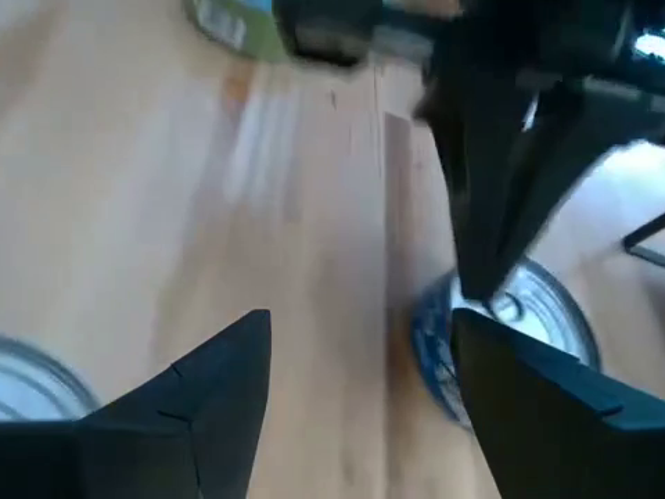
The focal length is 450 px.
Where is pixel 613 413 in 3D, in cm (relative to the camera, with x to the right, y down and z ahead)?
(3.8, 2.2, 6.1)

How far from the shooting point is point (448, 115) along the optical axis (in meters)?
0.16

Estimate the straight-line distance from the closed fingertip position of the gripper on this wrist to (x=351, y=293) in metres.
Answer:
0.10

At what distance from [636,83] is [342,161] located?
0.15 metres

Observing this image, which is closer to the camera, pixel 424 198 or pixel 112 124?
pixel 112 124

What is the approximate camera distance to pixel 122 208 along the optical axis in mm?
187

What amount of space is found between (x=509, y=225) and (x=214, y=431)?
4.84 inches

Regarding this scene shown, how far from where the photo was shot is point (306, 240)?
0.718ft

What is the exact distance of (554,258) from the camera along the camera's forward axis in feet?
0.97

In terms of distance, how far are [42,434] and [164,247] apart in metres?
0.16

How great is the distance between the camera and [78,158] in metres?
0.19

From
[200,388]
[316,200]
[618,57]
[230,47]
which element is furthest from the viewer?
[230,47]

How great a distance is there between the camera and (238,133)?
0.24 m

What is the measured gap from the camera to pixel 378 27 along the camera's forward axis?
0.14m

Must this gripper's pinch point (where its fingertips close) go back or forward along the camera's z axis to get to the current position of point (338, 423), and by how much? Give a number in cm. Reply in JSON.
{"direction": "forward", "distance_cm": 6.9}

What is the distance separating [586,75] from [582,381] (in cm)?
11.0

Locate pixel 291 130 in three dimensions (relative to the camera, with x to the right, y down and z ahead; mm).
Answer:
(-23, -67, 254)

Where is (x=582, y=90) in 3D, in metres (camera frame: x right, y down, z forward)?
(0.076, -0.048, 0.138)

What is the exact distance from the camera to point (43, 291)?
15.8cm

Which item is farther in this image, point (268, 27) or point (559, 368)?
point (268, 27)

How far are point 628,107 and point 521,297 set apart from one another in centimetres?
14.6

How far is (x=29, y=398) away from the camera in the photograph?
0.460 feet

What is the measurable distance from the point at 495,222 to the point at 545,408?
92mm

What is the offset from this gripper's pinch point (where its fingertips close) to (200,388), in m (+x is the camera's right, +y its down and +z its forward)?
(-0.028, 0.002, -0.043)

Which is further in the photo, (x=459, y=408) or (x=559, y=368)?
(x=459, y=408)

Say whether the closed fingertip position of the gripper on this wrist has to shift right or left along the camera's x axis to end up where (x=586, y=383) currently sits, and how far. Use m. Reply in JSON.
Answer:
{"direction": "right", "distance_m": 0.030}

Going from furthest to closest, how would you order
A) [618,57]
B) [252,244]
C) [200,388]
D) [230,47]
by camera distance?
[230,47] → [252,244] → [618,57] → [200,388]
